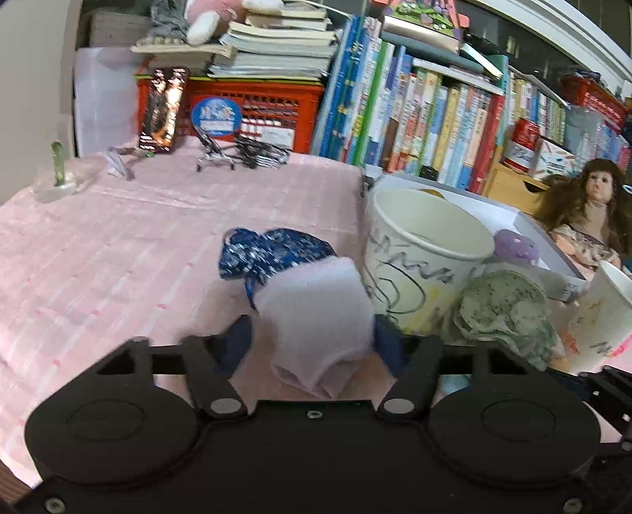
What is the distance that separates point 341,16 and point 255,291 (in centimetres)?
54.0

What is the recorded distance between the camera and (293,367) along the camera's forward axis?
0.134 meters

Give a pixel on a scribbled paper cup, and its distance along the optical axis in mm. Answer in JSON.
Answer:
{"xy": [422, 257], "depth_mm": 132}

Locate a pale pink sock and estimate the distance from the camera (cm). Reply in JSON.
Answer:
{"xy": [316, 312], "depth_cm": 13.8}

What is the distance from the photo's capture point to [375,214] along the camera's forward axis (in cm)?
14.9

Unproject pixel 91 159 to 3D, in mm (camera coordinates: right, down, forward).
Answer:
(-380, -153, 381)

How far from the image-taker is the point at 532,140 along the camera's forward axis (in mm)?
460

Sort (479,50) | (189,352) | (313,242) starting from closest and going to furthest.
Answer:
1. (189,352)
2. (313,242)
3. (479,50)

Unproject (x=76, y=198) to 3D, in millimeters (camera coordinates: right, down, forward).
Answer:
(-297, -64, 276)

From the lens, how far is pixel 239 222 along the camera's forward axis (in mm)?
289

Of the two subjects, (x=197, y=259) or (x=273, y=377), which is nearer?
(x=273, y=377)

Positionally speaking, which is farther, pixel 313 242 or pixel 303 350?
pixel 313 242

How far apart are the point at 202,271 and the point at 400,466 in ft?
0.673

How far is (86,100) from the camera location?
35.0 cm

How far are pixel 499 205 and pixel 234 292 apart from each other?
467mm

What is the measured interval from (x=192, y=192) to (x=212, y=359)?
0.971 feet

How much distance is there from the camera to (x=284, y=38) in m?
0.415

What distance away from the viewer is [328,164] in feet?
1.708

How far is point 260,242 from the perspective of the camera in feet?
0.698

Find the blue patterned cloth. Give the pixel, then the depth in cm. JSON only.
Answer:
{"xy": [273, 253], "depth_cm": 20.3}
